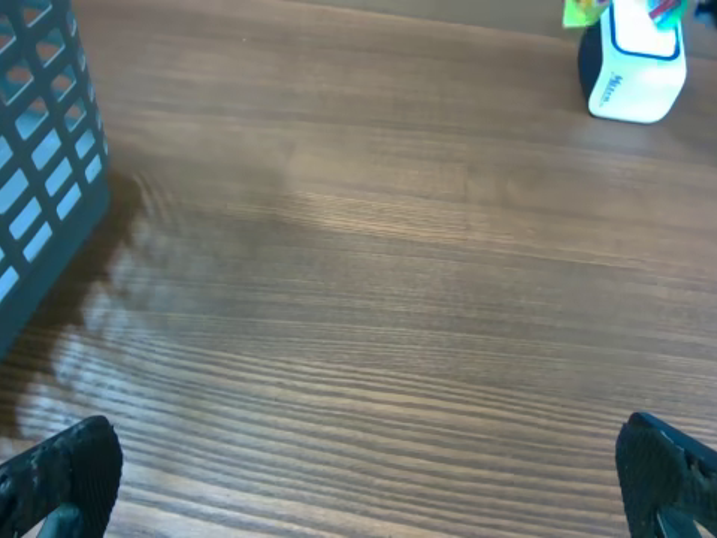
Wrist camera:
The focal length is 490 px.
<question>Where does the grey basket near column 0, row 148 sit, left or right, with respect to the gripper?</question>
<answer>The answer is left.</answer>
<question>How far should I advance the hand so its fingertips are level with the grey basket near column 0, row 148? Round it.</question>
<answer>18 centimeters.</answer>
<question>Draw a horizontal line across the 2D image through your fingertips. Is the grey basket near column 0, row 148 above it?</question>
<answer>Yes.</answer>
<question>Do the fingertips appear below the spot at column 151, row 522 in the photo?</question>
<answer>No.</answer>
